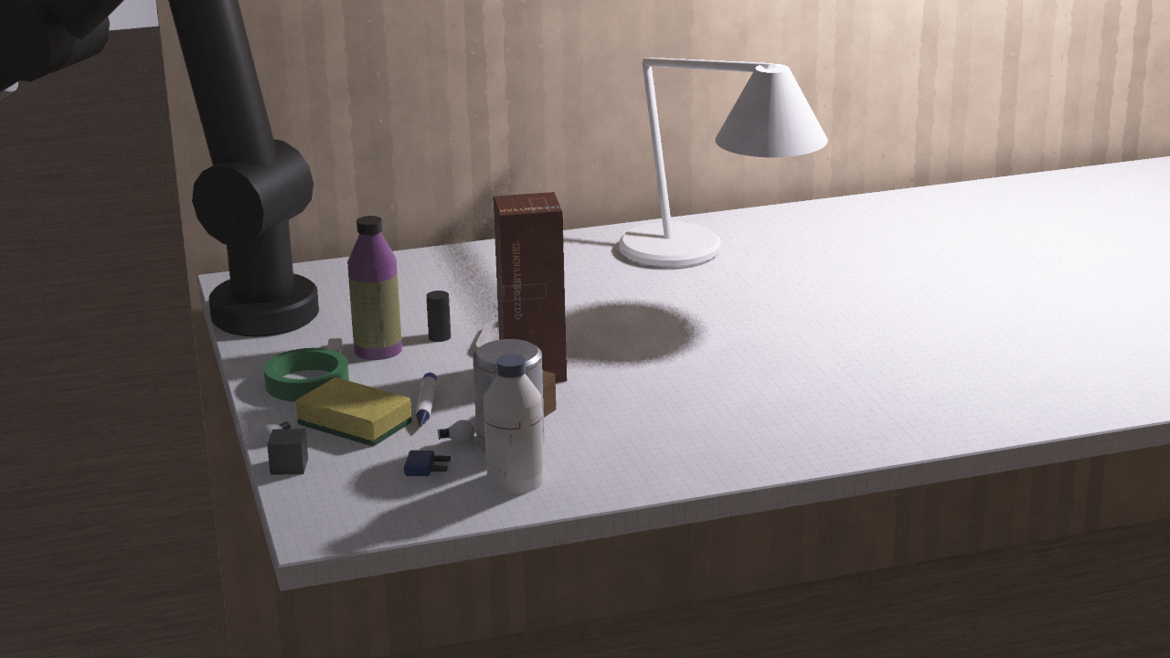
Input: How long would a straight line from the cylinder at (x=438, y=315) to the bottle at (x=513, y=429) be?
Output: approximately 1.3 feet
Input: What's the distance from my viewpoint to the bottle at (x=513, y=429)?
Output: approximately 6.3 feet
Input: Now find how far the box at (x=532, y=275) is from the bulb at (x=458, y=431).
Output: approximately 0.7 feet
Input: Report the depth value at the point at (x=554, y=278).
Output: approximately 7.0 feet
Input: Tell me how far into the scene the cylinder at (x=438, y=315) sits, measured from the camera.
Output: approximately 7.5 feet
Input: How far from the camera would you say the box at (x=532, y=275) is?
Output: approximately 7.0 feet
Input: Is the bulb at (x=458, y=431) further away from the camera than the point at (x=1131, y=173)?
Output: no
